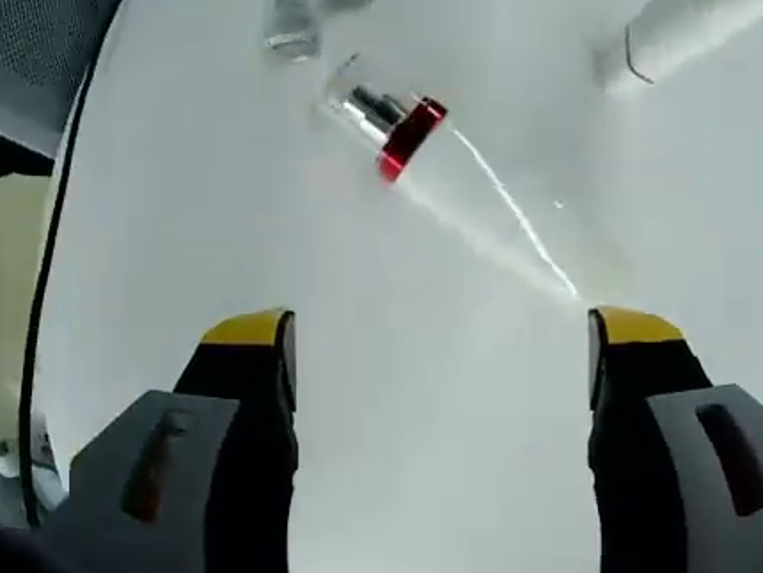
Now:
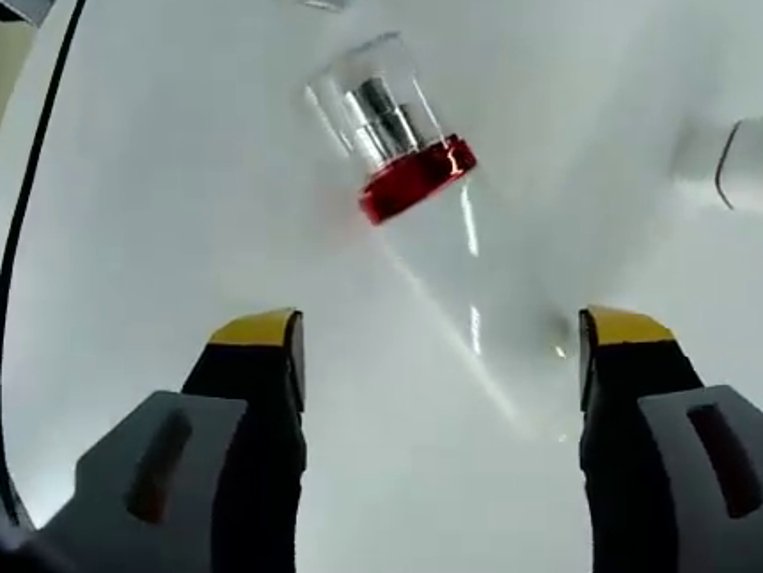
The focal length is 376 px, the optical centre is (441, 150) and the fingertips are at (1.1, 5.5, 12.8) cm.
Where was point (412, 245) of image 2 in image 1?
[428, 181]
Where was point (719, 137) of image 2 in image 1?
[621, 39]
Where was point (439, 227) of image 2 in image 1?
[445, 159]
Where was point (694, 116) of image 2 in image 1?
[600, 38]
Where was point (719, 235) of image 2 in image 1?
[659, 110]
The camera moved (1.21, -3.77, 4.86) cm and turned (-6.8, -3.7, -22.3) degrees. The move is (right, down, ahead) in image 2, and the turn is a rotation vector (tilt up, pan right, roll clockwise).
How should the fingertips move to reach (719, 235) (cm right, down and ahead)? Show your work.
Same point in image 1: (659, 110)
Lens distortion: too large to triangulate
Depth by eye ≈ 17.7 cm
Right of the camera ≈ 16.8 cm
Down from the camera ≈ 5.1 cm
From the fingertips = (right, down, depth) - fingertips = (16.8, 5.1, 17.7) - (1.1, 5.5, 12.8) = (15.7, -0.4, 4.9) cm
Between the fingers? no
